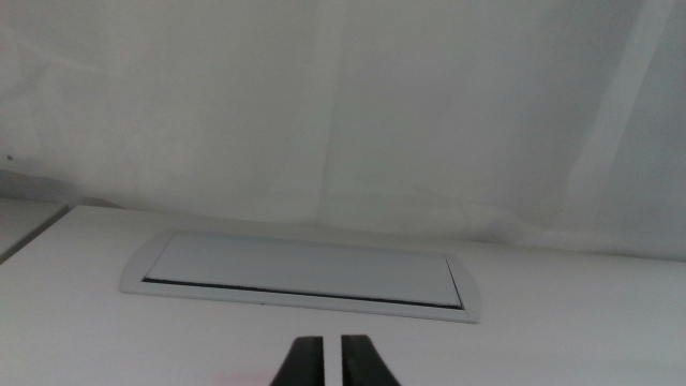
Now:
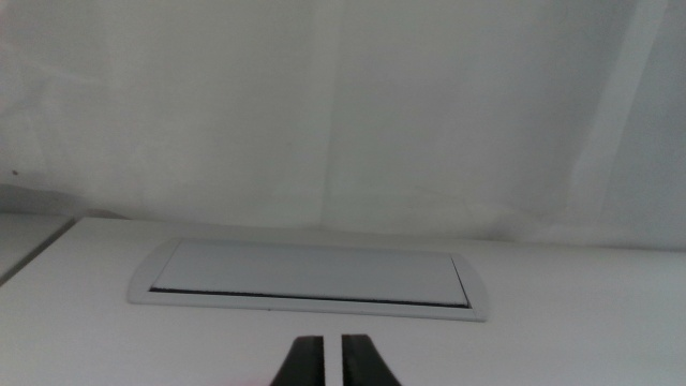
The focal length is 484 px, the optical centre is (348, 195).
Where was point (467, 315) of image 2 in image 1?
[460, 317]
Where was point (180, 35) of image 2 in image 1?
[182, 25]
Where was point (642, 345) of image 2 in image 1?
[633, 352]
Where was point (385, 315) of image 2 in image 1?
[378, 314]
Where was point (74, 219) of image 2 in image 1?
[68, 206]
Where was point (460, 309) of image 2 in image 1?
[453, 310]
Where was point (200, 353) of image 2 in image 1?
[192, 345]
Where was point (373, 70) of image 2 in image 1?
[375, 68]
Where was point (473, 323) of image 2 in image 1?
[465, 324]
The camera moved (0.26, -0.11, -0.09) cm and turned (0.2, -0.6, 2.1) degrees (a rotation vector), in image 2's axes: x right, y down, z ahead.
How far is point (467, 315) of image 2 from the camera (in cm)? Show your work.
Same point in image 1: (460, 317)
Lens distortion: small
Corrected for the turn = (460, 317) rotated by (-0.2, 0.6, -2.1) degrees = (470, 315)
Disparity in x = 470 - 467 = 3 px, too small to triangulate
Depth by eye ≈ 43.5 cm
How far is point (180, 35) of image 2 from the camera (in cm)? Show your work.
Same point in image 1: (182, 25)
Lens distortion: small
Corrected for the turn = (182, 25) rotated by (-0.2, 0.6, -2.1) degrees = (182, 34)
Disparity in x = 182 - 180 = 2 px, too small to triangulate
Depth by eye ≈ 47.9 cm
